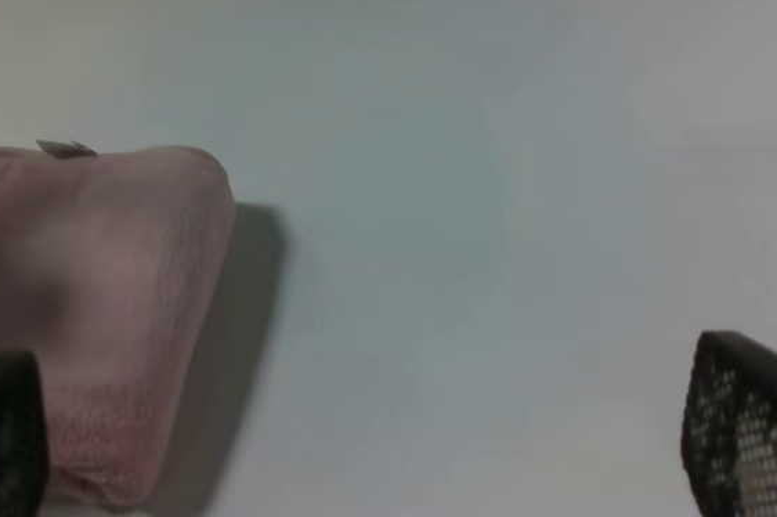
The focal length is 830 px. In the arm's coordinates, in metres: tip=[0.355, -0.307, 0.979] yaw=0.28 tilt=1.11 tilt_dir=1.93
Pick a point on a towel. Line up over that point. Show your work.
Towel: at (80, 257)
Spot straight below the gripper: below the image
Offset right in the image ~ -0.149 m
Offset up in the image ~ 0.175 m
Image right, in the arm's axes = (cos(yaw), sin(yaw)) = (cos(0.28), sin(0.28)) = (0.961, 0.276)
Image up, in the arm's axes = (-sin(yaw), cos(yaw)) = (-0.276, 0.961)
Move = offset right * image right + offset up * image up = -0.149 * (0.961, 0.276) + 0.175 * (-0.276, 0.961) = (-0.191, 0.127) m
Goal = tip + move = (0.355, -0.307) + (-0.191, 0.127) = (0.164, -0.180) m
Distance to move = sqrt((-0.191)**2 + 0.127**2) = 0.229 m
Lined up before the move (within 0.02 m)? 0.229 >= 0.02, so no
